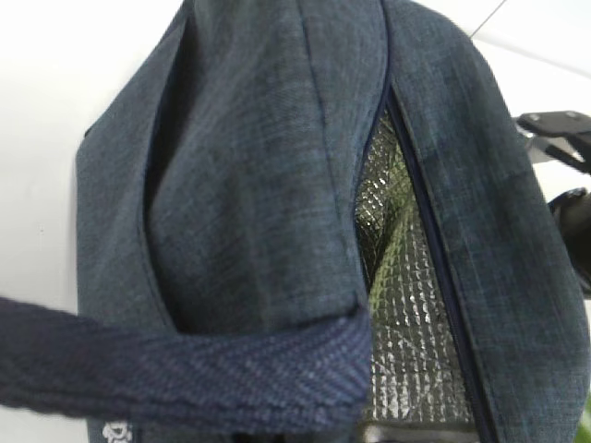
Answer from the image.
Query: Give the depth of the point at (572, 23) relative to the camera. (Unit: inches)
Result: 20.1 in
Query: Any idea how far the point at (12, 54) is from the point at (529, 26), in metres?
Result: 0.504 m
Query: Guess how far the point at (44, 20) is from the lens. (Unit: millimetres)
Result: 289 mm
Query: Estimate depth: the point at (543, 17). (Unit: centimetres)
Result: 50.5 cm
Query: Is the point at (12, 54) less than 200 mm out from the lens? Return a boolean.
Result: false
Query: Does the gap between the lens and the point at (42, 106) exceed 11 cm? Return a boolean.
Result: true
